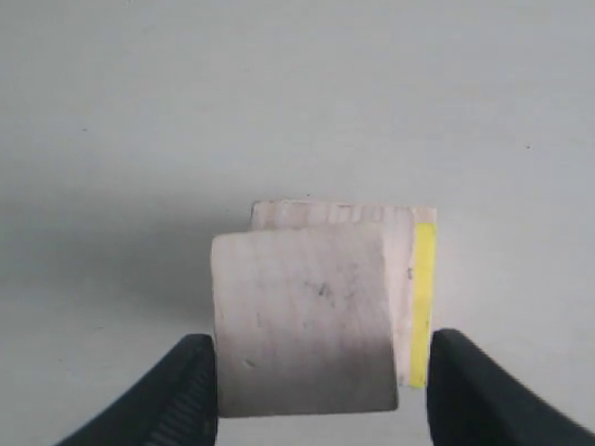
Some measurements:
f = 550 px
Comparing the tiniest cube at pixel (301, 319) and point (9, 313), the smaller distance from the camera belongs to the tiniest cube at pixel (301, 319).
Measured from the camera, point (546, 273) is three hundred twenty-two millimetres away.
In camera coordinates, point (225, 109) has a depth of three hundred seventy-two millimetres.
